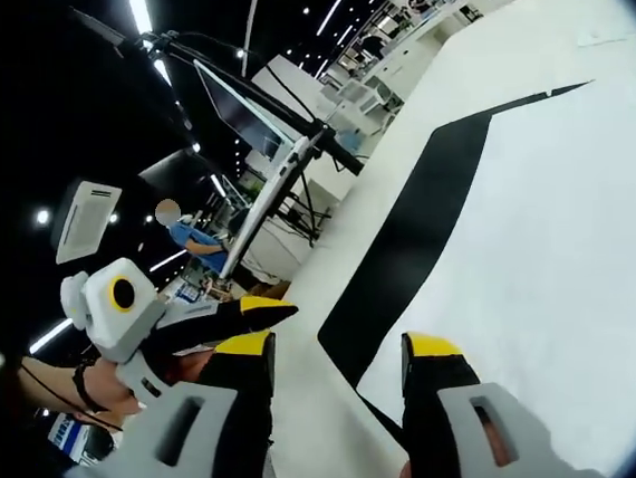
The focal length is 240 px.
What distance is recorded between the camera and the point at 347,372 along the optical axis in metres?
0.177

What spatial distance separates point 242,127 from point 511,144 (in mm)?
495

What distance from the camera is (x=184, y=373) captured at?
17.1 centimetres

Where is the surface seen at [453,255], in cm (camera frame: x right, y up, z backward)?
(9.9, -1.2, -15.3)

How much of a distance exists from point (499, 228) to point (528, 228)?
0.024 metres

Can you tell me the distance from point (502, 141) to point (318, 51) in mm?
5753

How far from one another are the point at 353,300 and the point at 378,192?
0.173m

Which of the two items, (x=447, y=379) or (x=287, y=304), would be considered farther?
(x=287, y=304)

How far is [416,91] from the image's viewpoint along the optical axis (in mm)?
480

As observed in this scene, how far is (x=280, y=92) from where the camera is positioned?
371.7cm

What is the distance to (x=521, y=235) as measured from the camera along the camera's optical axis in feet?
0.344

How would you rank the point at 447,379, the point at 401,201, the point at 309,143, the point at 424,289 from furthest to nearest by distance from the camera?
the point at 309,143
the point at 401,201
the point at 424,289
the point at 447,379

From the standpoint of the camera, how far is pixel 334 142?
0.490 m

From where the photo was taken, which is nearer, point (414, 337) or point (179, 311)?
point (414, 337)

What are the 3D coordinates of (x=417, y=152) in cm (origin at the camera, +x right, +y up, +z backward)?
(13.9, 12.2, -29.4)

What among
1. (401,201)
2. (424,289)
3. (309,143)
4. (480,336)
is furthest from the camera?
(309,143)

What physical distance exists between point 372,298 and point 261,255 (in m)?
1.581

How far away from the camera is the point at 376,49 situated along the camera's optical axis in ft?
10.935

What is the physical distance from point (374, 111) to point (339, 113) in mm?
633

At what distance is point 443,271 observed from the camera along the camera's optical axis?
153 millimetres

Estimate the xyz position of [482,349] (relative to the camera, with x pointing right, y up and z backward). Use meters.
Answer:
(0.086, -0.060, -0.093)

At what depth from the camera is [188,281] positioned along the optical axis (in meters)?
4.391

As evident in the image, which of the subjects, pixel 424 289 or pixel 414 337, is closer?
pixel 414 337
